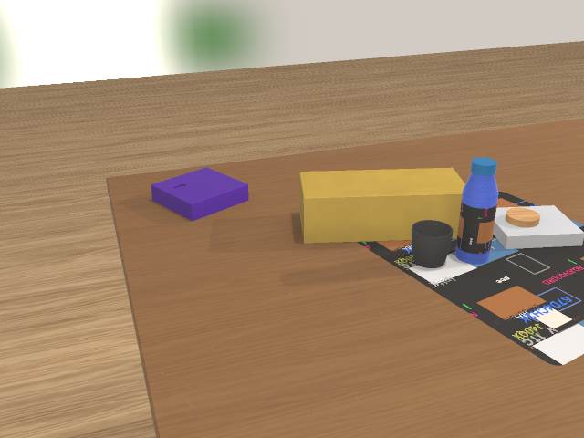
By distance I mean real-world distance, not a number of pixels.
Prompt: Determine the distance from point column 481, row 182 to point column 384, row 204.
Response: ~13 cm

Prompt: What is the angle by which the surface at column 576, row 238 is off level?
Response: ~89°

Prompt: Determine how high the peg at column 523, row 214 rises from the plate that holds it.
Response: ~1 cm

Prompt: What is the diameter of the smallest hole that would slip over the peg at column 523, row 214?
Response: ~4 cm

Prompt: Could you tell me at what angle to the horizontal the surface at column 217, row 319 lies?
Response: ~0°

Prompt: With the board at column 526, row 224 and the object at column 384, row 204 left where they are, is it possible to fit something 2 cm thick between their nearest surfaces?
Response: yep

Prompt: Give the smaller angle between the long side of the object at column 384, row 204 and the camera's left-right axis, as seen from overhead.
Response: ~3°

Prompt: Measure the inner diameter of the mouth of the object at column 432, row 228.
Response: ~5 cm

